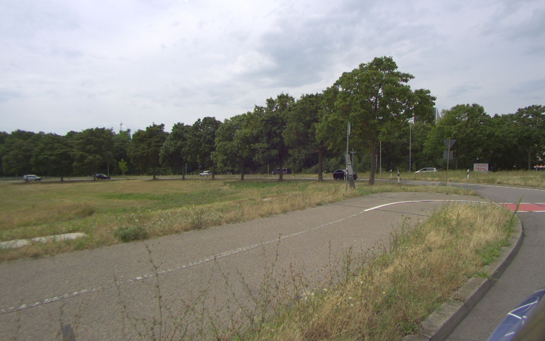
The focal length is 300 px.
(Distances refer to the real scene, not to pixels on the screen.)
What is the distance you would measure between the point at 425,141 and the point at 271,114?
43288 millimetres

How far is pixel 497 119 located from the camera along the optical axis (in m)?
52.6

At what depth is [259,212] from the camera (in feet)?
26.1

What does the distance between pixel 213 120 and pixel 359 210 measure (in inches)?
2358

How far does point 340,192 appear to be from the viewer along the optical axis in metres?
13.3

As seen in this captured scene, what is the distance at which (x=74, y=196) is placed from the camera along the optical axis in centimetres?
5920

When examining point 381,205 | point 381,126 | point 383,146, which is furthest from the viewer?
point 383,146

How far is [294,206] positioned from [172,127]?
7002 cm

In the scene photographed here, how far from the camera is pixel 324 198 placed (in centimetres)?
1075

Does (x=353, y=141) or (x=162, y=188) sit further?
(x=162, y=188)

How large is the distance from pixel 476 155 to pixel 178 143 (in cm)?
6451

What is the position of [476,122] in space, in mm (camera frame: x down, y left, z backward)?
(-7923, -35254, -51804)

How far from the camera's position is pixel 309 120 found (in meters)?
35.1

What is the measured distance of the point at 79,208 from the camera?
35955mm

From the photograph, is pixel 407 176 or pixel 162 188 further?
pixel 162 188

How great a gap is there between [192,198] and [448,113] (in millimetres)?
48403

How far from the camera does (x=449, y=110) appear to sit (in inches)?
2170

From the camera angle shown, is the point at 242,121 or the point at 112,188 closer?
the point at 242,121

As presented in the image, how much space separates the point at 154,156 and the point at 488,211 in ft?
252

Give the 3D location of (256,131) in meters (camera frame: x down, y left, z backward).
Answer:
(-5.36, 2.26, -42.94)

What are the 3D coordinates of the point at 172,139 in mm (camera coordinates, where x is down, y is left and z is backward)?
(-7375, 24644, -74298)

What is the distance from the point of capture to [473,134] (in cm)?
5128

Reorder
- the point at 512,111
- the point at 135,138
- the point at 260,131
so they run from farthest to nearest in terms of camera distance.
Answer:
1. the point at 135,138
2. the point at 512,111
3. the point at 260,131
